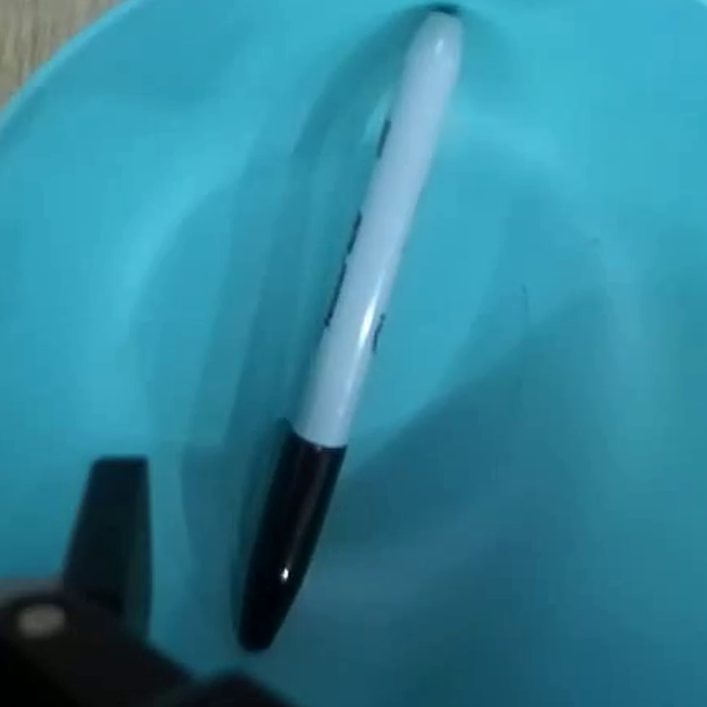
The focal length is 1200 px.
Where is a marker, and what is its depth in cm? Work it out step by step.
Position in the image: (318, 437)
Edge pixels: (253, 650), (445, 11)
Size in pixels = √((445 - 253)² + (650 - 11)²) = 667 px
Physical size ≈ 12.6 cm
Depth = focal length × physical size / size in pixels = 1200 × 12.6 / 667 = 22.7 cm
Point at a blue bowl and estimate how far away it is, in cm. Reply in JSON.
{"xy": [645, 334], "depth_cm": 25.4}
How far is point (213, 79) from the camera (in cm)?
21.1
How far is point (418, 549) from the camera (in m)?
0.261
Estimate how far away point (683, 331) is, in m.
0.247
